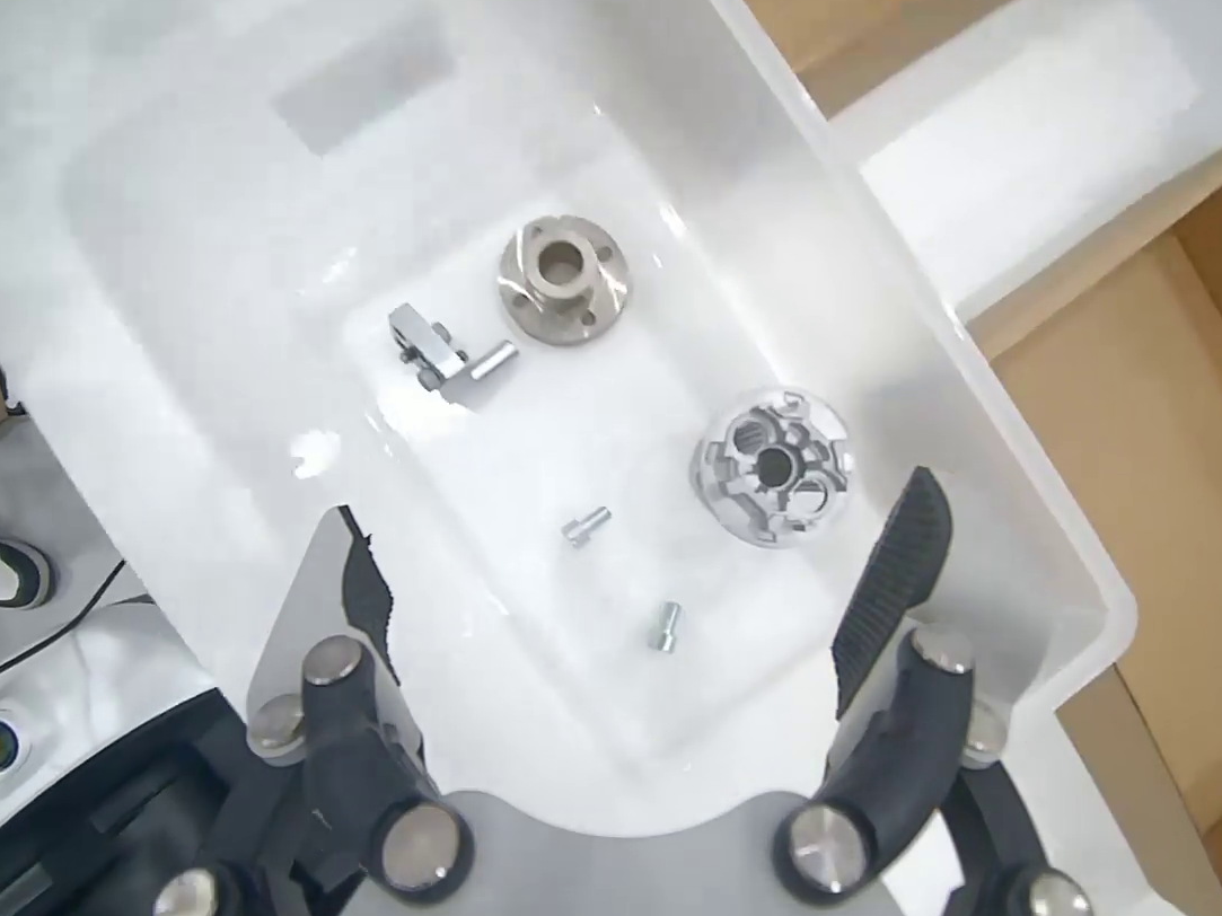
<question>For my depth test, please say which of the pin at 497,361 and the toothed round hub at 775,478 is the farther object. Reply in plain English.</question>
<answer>Of the pin at 497,361 and the toothed round hub at 775,478, the more remote from the camera is the pin.</answer>
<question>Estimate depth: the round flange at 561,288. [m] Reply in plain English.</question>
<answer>The depth of the round flange at 561,288 is 0.224 metres.</answer>
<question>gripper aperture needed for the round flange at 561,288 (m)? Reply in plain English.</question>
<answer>Measured across, the round flange at 561,288 comes to 0.059 metres.</answer>
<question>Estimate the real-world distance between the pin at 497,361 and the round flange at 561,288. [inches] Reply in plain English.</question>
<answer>The distance separating the pin at 497,361 and the round flange at 561,288 is roughly 1.6 inches.</answer>
